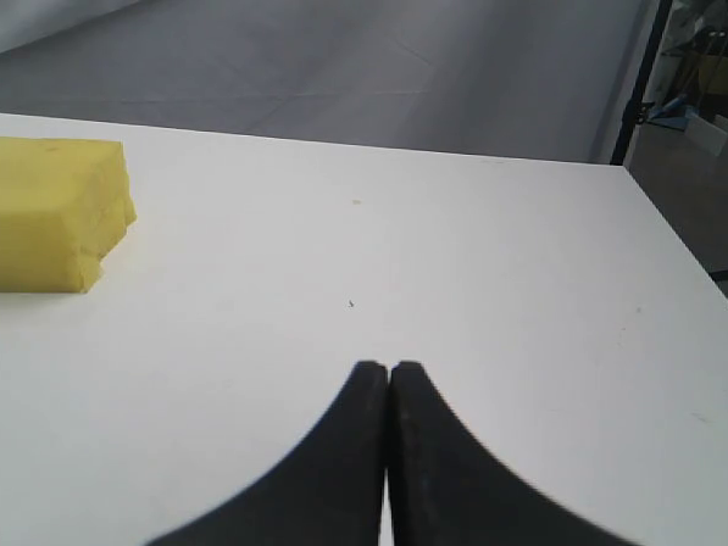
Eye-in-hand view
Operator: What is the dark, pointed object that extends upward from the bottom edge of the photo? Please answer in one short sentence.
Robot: It appears to be the tips of the gripper's fingers.
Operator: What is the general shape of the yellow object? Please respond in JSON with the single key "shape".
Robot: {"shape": "rectangular block"}
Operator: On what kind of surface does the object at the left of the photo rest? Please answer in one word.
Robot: Table
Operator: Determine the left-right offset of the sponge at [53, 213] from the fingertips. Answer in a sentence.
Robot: The off-center distance of the sponge at [53, 213] from the gripper centerline is 8 in left.
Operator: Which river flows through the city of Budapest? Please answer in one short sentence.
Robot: The Danube flows through Budapest.
